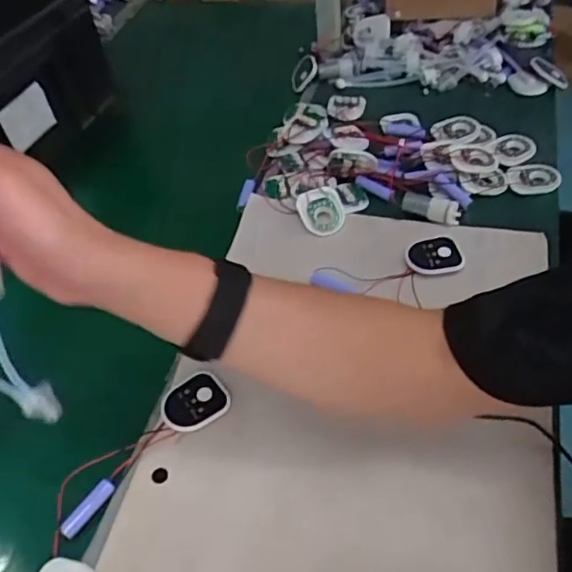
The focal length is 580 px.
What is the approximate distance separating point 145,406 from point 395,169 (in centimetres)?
39.7

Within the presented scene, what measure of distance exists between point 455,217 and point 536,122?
0.228m

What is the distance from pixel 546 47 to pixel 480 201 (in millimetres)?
331

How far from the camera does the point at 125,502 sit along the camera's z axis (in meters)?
0.473

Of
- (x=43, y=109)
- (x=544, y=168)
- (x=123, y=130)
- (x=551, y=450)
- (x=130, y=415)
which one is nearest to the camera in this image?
(x=551, y=450)

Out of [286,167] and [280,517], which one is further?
[286,167]

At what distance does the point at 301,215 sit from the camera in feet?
2.186

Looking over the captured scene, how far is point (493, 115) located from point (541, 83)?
9.9 centimetres

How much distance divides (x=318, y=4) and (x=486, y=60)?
9.96 inches

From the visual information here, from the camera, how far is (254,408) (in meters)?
0.525

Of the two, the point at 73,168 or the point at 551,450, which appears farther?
the point at 73,168

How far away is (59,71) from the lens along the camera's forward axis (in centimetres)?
79.0

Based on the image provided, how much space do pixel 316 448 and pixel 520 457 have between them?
16.9cm

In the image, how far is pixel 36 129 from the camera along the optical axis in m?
0.797

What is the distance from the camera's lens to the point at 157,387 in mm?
573

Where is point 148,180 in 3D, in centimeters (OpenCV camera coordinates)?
(-25.7, -19.6, 108.9)

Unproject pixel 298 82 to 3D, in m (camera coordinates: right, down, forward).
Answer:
(0.018, -0.311, 0.891)

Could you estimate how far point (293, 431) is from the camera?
0.521 metres

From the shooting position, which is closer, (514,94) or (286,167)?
(286,167)

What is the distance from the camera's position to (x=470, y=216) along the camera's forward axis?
0.657 meters

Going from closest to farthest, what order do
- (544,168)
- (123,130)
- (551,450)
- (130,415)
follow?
(551,450) < (130,415) < (544,168) < (123,130)

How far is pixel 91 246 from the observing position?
352mm

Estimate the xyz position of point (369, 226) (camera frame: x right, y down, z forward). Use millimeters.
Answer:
(96, -68, 670)
